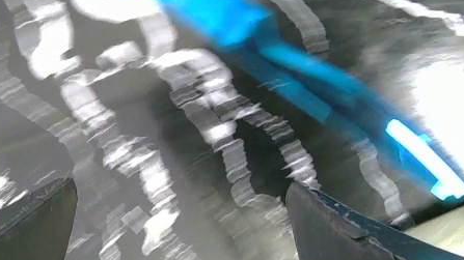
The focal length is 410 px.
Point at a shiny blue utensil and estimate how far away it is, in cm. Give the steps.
Location: (241, 27)
Edge pixels: (238, 67), (274, 17)
Size in the image = sqrt((274 - 238)^2 + (67 - 17)^2) = 62 px
True size ≈ 2.5 cm
Distance from the camera = focal length * true size / size in the image = 410 * 2.5 / 62 = 16.5 cm
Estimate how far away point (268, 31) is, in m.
0.167
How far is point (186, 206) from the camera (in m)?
0.197
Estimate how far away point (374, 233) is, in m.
0.096
